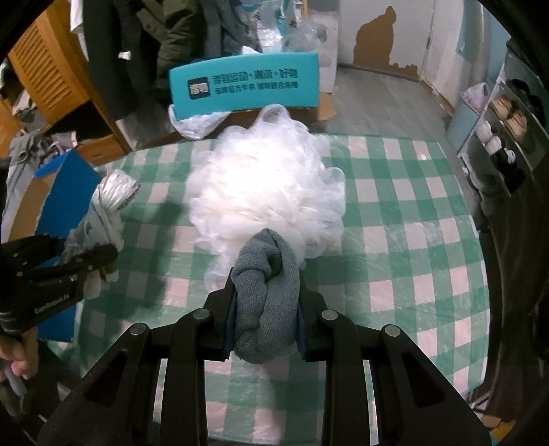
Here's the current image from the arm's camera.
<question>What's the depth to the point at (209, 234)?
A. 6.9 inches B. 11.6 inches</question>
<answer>A</answer>
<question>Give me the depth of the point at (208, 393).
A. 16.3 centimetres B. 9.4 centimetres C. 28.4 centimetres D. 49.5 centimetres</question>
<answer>A</answer>
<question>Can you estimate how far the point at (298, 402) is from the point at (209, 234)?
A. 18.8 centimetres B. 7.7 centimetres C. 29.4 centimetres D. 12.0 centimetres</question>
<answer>A</answer>
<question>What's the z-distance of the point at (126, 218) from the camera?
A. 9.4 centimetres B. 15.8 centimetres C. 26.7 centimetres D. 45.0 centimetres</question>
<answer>C</answer>
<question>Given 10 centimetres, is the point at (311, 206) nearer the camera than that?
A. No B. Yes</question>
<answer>A</answer>
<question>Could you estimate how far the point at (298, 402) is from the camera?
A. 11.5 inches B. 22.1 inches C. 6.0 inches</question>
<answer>C</answer>
